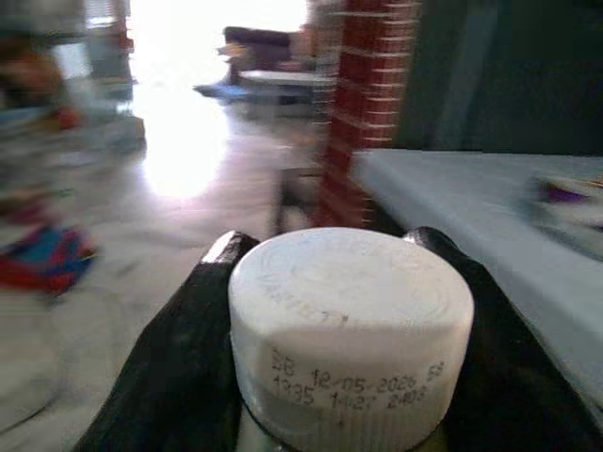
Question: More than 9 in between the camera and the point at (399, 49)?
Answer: yes

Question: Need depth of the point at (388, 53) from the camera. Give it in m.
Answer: about 0.501 m

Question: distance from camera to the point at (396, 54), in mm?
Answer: about 505 mm

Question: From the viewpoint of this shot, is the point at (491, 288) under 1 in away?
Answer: no

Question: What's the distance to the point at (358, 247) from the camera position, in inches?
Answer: about 2.7 in

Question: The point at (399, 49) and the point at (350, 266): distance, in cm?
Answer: about 51.3 cm

